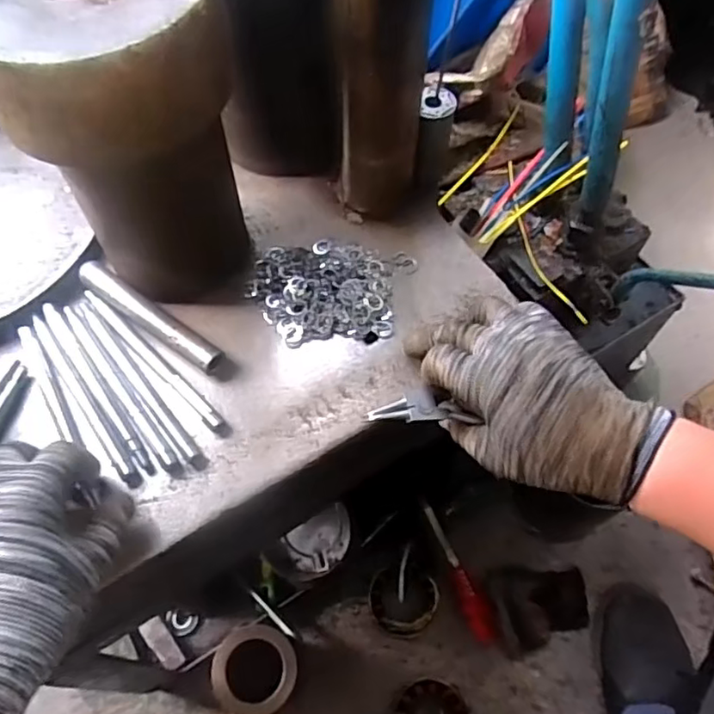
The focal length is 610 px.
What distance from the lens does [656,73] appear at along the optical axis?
1191mm

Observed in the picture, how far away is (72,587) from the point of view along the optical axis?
12.36 inches

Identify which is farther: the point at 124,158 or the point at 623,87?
the point at 623,87

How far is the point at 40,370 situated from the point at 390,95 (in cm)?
32.6

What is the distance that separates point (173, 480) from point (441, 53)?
56.3 centimetres

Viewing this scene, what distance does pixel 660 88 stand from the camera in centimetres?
119.1

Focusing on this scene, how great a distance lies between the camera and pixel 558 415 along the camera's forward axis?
36.6 centimetres

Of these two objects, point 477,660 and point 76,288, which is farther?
point 477,660

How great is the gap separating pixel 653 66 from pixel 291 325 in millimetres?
1104

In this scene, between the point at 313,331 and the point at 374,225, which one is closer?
the point at 313,331

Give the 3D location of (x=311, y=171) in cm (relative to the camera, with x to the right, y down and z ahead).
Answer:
(-4.1, -16.9, 56.0)

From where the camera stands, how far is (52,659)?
11.68 inches

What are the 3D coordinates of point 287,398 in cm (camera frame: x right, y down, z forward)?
(-5.1, 3.1, 44.7)

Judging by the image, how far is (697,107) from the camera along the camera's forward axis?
1.25 m

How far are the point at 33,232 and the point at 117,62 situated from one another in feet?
0.80

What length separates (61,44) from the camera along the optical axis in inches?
11.86

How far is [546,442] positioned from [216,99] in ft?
0.96

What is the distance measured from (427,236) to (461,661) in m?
0.54

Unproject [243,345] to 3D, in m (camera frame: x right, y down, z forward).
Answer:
(-0.088, -0.009, 0.471)

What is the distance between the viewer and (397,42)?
1.349 ft

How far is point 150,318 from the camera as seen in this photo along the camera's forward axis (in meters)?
0.46

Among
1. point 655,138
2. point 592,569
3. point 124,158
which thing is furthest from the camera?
point 655,138

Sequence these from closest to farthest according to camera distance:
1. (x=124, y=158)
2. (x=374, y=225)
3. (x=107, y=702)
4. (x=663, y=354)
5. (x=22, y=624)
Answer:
(x=22, y=624) → (x=124, y=158) → (x=374, y=225) → (x=107, y=702) → (x=663, y=354)
